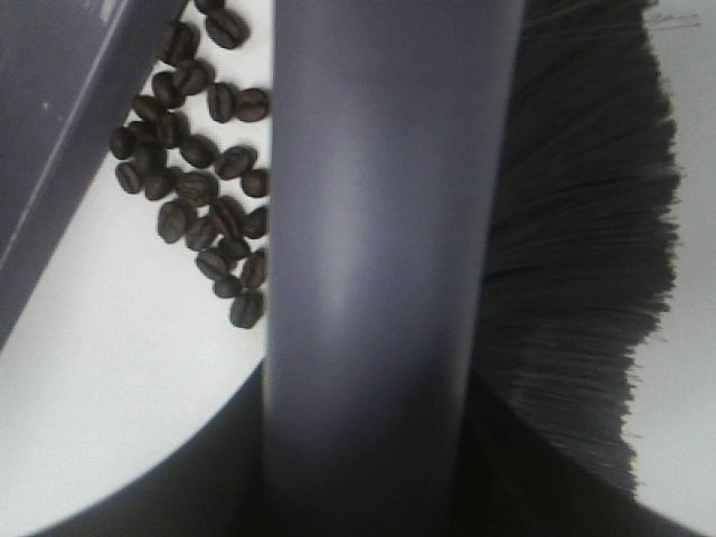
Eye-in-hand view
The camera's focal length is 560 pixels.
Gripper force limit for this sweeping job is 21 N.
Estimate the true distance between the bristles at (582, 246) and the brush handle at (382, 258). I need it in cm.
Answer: That's roughly 7.2 centimeters.
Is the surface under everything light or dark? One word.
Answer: Light
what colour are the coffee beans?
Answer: Dark brown
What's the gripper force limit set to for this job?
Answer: The gripper force limit is 21 N.
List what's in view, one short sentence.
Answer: There are some coffee beans, a brush with dense bristles, and part of a grey object at the left edge, all on a pale surface.
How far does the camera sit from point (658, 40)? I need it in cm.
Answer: It's about 11.6 centimeters away.
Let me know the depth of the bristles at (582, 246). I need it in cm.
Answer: 13.0 centimeters.
